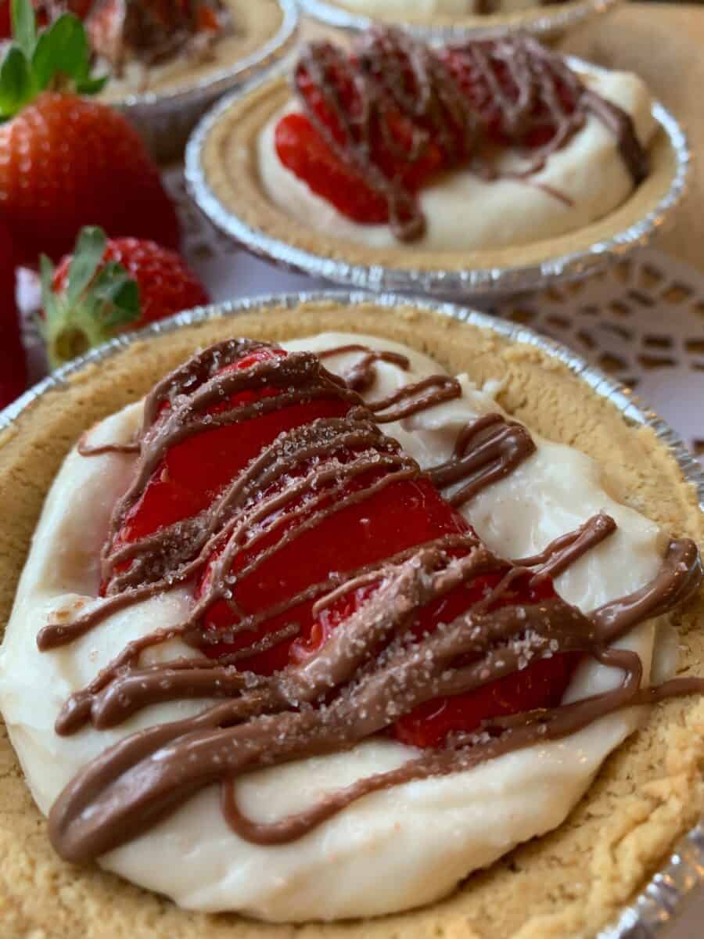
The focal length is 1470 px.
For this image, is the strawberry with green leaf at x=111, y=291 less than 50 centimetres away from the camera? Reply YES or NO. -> YES
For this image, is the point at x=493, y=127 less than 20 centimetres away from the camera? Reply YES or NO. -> NO
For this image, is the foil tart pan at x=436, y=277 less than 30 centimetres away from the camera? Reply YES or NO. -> YES
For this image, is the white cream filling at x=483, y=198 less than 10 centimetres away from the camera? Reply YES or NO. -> NO
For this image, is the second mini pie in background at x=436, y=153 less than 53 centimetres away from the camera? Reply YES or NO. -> YES
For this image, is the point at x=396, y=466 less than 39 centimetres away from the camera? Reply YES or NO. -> YES
